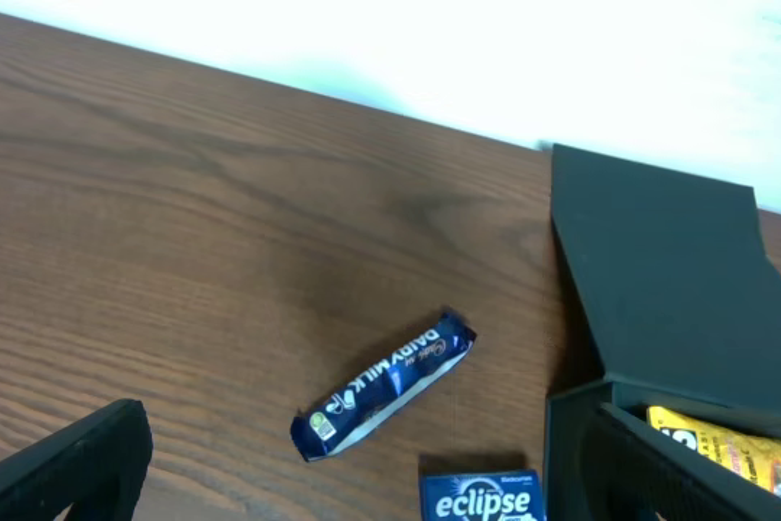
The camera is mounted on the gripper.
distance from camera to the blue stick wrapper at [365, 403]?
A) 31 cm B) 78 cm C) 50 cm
A)

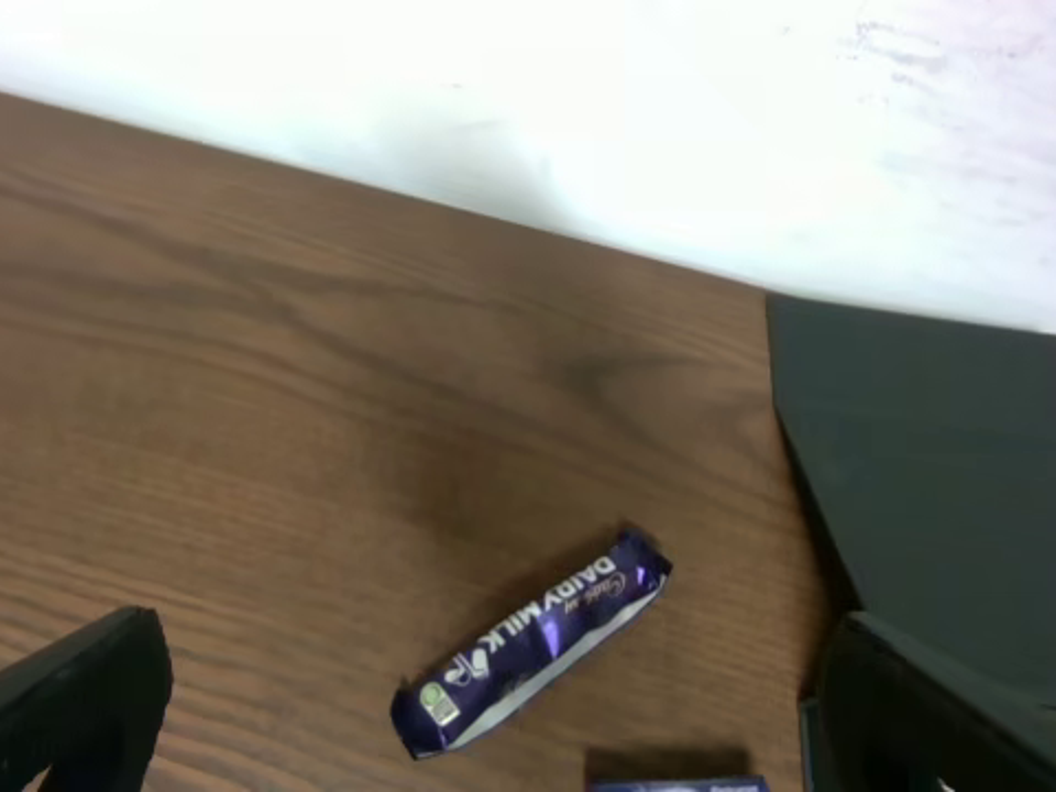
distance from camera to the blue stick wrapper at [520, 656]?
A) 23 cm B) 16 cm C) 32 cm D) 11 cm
C)

